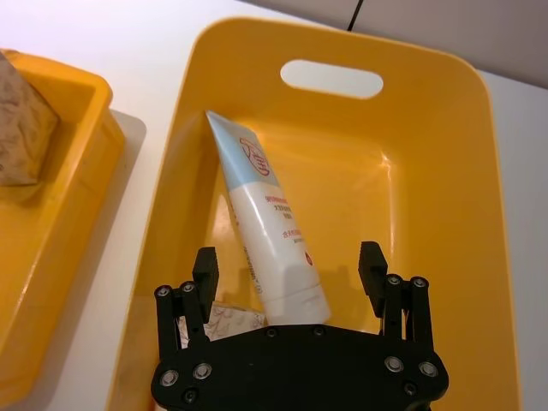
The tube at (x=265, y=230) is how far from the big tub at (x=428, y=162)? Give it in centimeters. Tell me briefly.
Straight line: 16.2 centimeters.
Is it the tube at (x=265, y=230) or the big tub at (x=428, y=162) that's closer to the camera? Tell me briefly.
The tube is nearer the lens.
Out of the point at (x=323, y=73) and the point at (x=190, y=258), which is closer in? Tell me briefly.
It looks like the point at (x=190, y=258) is nearer.
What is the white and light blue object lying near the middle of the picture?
A squeeze tube
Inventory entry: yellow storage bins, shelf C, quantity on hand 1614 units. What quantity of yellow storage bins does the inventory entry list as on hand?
1614 units
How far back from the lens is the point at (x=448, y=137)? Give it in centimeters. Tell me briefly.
Its depth is about 26.0 centimeters.
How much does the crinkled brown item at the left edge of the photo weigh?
The photo can't show its weight, so I can't tell.
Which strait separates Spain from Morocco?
The Strait of Gibraltar separates Spain from Morocco.
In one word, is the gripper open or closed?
Open
